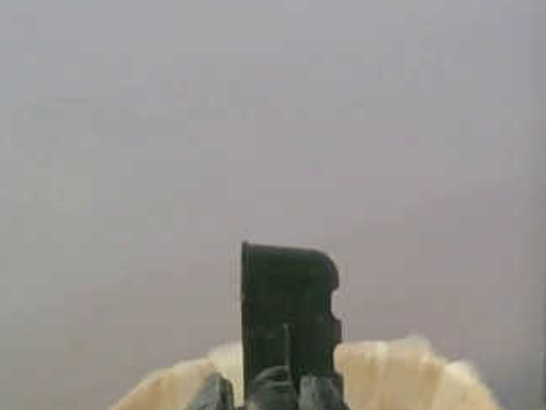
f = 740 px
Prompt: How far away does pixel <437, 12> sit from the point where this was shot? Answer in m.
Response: It's about 0.65 m away.

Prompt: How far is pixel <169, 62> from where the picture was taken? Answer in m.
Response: Approximately 0.59 m.

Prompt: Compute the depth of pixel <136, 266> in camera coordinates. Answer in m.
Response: I'd say 0.64 m.

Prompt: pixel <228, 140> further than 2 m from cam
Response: No.

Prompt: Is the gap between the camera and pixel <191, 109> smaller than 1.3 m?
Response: Yes.

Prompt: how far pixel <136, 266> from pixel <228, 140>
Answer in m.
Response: It comes to 0.13 m.

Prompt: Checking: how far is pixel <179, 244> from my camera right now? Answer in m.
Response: 0.64 m or so.

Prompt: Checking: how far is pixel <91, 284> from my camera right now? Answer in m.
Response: Approximately 0.63 m.

